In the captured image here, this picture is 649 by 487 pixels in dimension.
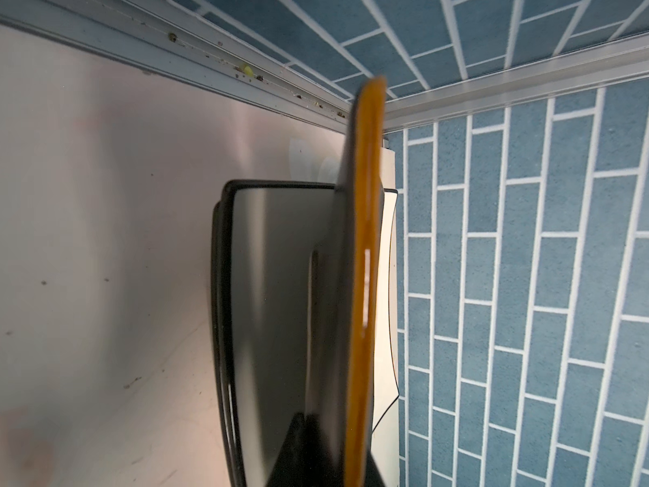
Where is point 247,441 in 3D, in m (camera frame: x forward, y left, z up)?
(0.108, 0.032, -0.077)

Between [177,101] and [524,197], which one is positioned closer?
[177,101]

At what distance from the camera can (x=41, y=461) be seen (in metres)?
0.079

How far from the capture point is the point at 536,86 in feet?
1.086

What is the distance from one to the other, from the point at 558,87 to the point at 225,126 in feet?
1.223

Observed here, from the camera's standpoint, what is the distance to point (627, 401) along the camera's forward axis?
0.324m

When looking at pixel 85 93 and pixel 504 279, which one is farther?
pixel 504 279

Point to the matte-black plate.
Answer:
(366, 295)

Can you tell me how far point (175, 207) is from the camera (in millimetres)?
121

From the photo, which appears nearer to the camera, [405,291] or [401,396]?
[405,291]

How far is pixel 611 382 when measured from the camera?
0.329 meters

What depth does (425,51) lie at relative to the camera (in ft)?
0.903

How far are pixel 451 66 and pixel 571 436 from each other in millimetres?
468

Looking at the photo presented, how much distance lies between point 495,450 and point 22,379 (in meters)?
0.558

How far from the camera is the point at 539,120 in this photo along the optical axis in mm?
334

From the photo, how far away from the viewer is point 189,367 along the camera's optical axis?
123mm

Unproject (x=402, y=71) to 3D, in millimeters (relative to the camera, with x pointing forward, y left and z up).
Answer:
(306, -83, 169)

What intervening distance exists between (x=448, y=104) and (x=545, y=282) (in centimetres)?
24.9
